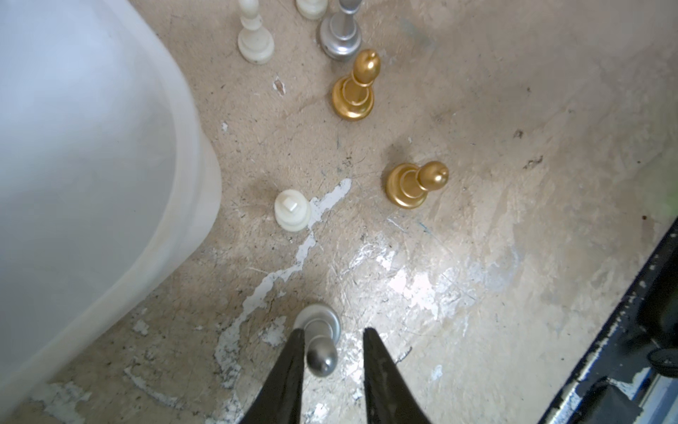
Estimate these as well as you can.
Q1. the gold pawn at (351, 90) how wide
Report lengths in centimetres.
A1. 2.0

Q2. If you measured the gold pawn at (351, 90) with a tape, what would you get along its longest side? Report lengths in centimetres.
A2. 3.5

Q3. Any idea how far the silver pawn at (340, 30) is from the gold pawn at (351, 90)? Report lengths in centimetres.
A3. 3.5

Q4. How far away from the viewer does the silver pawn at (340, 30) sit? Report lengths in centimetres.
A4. 13.4

